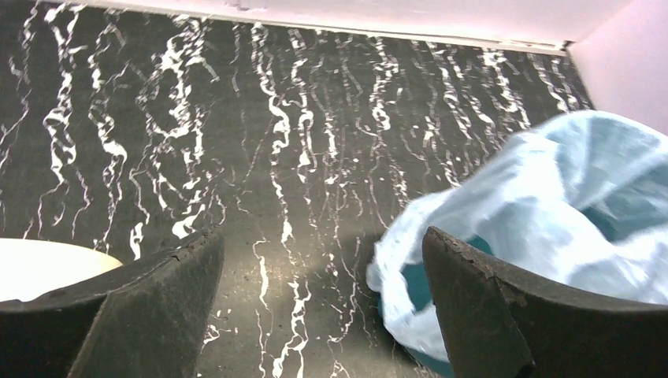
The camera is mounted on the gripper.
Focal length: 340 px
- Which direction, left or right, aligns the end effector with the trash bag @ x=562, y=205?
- right
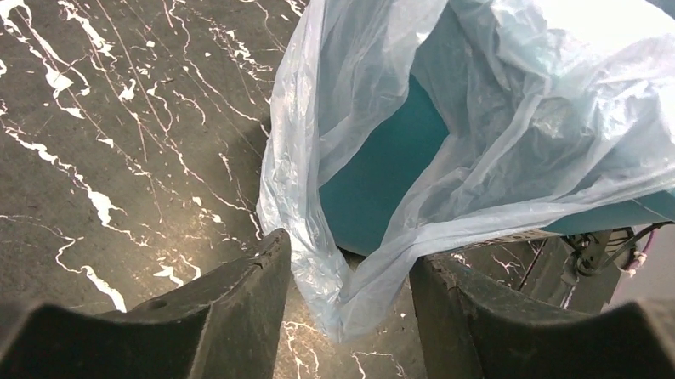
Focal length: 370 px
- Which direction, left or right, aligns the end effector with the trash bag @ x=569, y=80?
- right
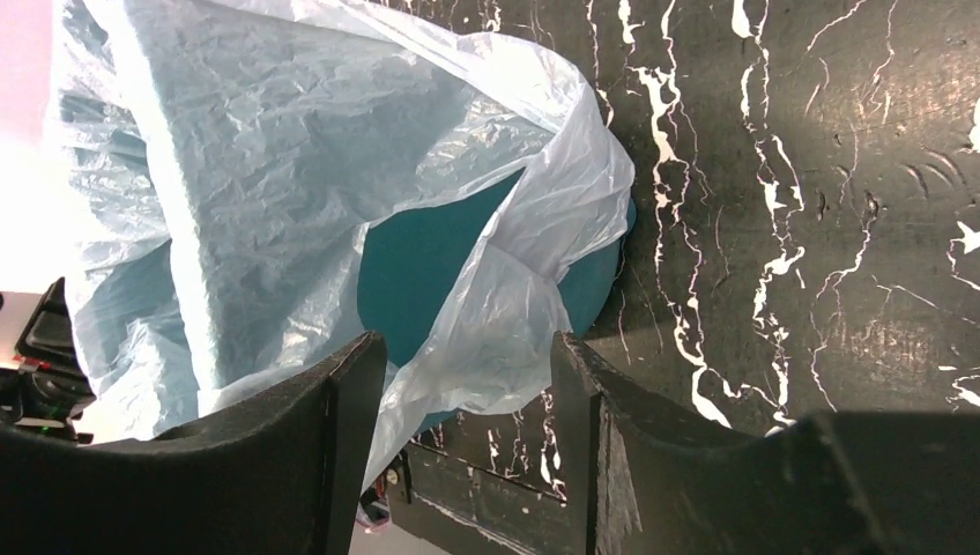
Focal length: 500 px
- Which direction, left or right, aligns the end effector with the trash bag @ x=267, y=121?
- left
